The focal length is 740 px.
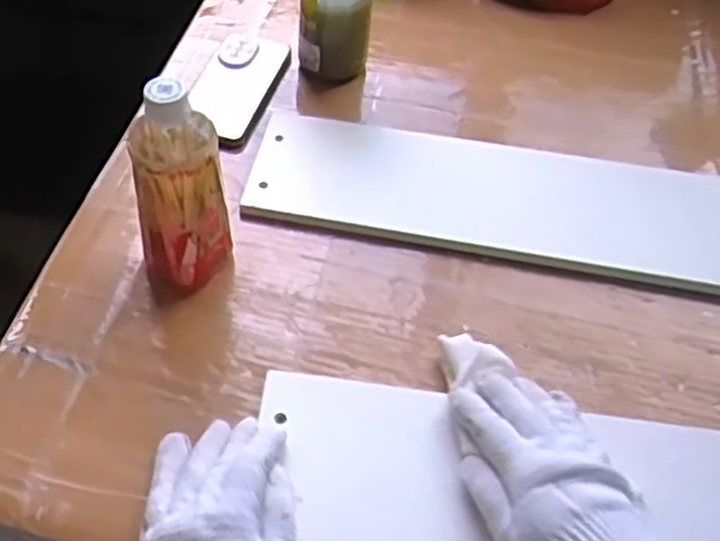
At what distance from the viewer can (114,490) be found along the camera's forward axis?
1.663 feet

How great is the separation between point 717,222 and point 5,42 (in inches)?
49.26

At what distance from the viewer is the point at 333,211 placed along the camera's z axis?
0.725m

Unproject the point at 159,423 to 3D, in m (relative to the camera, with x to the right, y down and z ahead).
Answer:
(-0.146, 0.111, 0.535)

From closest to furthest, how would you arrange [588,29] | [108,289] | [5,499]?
[5,499]
[108,289]
[588,29]

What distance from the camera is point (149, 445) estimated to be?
1.724ft

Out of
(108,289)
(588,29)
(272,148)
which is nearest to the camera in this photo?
(108,289)

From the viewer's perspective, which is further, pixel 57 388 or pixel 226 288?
pixel 226 288

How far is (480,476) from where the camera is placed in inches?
19.85

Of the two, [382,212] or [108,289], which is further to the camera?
[382,212]

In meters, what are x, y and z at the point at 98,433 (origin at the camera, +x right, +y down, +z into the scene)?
(-0.188, 0.117, 0.527)

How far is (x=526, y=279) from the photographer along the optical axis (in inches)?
25.76

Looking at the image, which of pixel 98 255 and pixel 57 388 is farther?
pixel 98 255

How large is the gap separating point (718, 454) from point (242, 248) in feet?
1.287

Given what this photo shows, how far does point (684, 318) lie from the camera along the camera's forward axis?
0.644 meters

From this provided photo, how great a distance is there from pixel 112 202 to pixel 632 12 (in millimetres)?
693

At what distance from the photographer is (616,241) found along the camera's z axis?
793mm

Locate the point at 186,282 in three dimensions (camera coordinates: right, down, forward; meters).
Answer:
(-0.142, 0.010, 0.601)

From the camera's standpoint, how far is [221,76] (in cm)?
78.3

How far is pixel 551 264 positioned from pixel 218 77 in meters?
0.392

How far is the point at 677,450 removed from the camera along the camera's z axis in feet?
1.861

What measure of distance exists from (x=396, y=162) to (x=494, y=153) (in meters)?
0.095

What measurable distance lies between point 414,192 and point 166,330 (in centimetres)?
29.7
